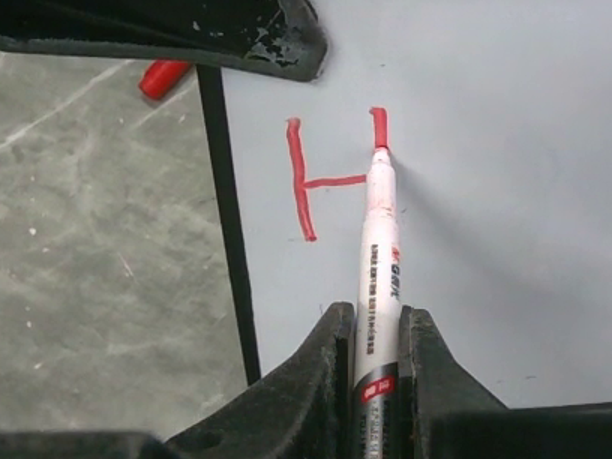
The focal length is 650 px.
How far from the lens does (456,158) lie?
0.634 feet

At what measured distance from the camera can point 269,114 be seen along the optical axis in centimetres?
18.3

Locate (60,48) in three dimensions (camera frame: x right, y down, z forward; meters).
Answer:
(-0.049, -0.037, 0.143)

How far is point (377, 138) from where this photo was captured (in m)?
0.188

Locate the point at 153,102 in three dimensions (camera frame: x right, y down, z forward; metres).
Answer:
(-0.075, -0.064, 0.346)

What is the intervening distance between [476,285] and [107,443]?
209 mm

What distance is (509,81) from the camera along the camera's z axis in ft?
0.568

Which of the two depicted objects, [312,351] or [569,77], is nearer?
[312,351]

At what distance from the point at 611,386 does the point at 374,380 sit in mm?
204

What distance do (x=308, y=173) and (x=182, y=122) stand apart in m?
0.162

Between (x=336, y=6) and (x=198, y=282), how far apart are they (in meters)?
0.200

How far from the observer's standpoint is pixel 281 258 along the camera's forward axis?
0.738 feet

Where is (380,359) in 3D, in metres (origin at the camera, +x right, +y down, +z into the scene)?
(0.016, 0.027, 0.133)

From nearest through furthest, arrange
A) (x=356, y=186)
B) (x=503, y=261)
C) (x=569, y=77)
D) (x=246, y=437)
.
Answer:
(x=246, y=437) < (x=569, y=77) < (x=356, y=186) < (x=503, y=261)

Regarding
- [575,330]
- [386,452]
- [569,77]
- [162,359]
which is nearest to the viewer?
[386,452]

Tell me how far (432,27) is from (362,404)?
0.095m

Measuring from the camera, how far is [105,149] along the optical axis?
343mm

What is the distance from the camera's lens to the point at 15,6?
13.5cm

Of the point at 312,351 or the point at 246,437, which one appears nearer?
the point at 246,437

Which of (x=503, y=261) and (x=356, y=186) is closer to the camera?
(x=356, y=186)

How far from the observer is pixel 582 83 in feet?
0.568

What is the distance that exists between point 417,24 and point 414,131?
0.111 ft

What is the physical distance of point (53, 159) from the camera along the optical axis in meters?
0.342
